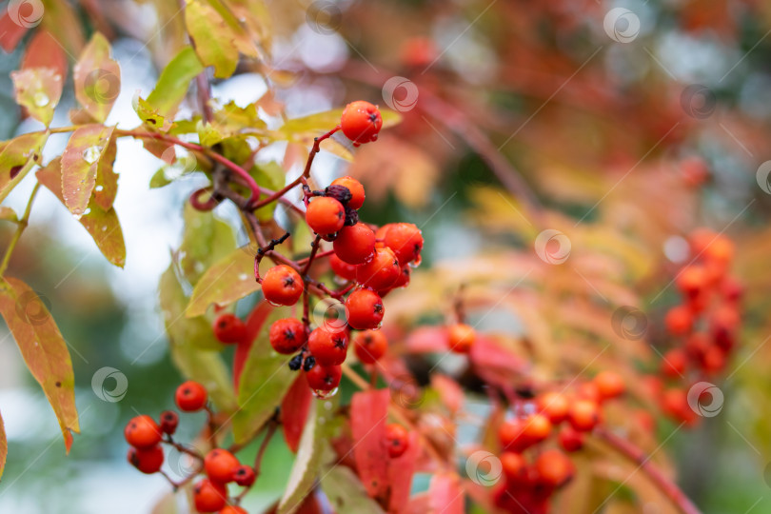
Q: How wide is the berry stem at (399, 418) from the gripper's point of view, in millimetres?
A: It measures about 2 millimetres.
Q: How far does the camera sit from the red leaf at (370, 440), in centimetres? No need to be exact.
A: Estimated at 18 centimetres.
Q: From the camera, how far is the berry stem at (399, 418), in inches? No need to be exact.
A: It's 8 inches away.
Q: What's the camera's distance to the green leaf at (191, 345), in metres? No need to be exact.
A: 0.19 metres.
